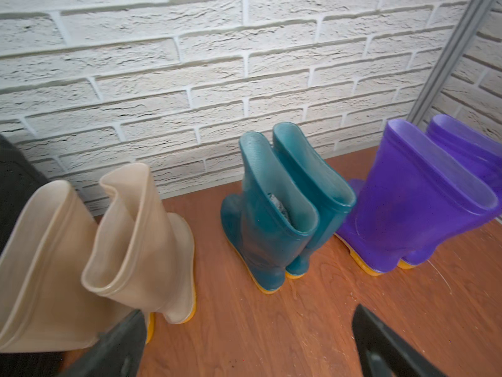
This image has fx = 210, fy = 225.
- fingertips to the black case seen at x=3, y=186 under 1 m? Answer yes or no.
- yes
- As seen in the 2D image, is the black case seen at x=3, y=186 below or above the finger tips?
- above
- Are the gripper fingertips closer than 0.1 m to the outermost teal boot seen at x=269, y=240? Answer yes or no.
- no
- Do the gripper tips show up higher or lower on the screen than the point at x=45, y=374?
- higher
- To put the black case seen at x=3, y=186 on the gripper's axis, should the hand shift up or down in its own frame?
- down
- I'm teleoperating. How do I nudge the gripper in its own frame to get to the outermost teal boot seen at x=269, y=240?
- right: 0.024 m, down: 0.084 m, forward: 0.155 m
